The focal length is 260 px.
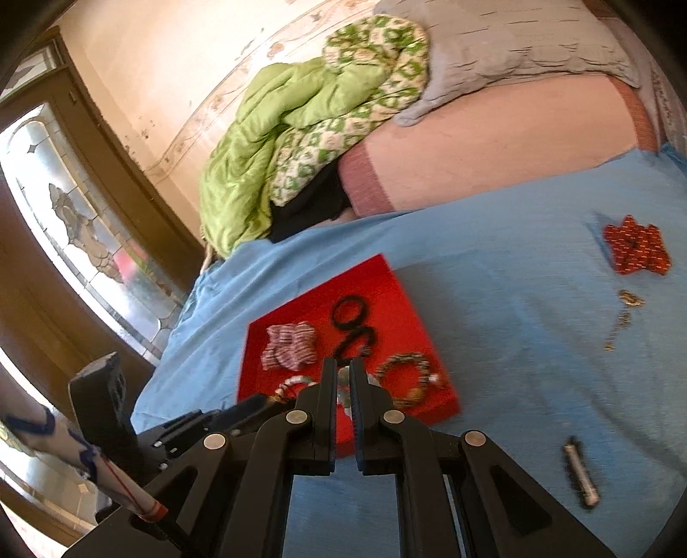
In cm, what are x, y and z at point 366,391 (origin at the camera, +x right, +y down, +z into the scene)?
(1.0, 3.5, 9.1)

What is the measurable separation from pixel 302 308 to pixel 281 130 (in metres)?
0.497

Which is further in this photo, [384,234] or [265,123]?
[265,123]

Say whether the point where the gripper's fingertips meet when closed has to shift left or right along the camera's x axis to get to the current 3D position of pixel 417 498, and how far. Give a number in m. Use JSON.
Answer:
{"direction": "right", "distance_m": 0.017}

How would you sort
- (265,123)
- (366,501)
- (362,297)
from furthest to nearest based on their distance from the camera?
(265,123) → (362,297) → (366,501)

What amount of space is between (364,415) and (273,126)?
0.661 meters

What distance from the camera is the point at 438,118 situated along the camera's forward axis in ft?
1.286

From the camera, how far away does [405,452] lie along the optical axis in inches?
2.41

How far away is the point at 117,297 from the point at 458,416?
1.168 m

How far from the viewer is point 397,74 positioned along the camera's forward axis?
358 mm

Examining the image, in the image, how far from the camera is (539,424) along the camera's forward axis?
0.142 meters

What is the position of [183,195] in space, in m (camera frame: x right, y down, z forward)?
(-0.755, -0.491, 1.058)

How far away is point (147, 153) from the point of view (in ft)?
2.885

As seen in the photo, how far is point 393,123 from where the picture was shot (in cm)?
44.3

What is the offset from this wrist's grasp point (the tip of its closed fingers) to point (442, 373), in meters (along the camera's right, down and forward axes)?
(0.082, 0.025, 0.065)

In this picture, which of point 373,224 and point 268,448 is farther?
point 373,224

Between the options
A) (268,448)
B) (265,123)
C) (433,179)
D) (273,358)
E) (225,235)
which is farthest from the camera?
(225,235)

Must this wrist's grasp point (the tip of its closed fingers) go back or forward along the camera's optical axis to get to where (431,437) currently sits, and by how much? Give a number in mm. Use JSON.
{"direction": "back", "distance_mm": 63}

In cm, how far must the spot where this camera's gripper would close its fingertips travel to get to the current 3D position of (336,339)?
20.5

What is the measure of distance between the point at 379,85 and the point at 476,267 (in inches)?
15.59

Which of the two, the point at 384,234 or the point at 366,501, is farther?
the point at 384,234

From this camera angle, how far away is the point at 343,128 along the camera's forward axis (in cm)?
46.3

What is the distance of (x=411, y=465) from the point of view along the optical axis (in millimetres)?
55

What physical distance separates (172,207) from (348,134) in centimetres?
97.0

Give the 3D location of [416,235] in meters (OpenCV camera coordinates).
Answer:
(0.128, -0.100, 0.414)

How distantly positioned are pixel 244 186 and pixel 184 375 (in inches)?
18.57

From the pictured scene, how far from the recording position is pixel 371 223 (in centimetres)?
52.3
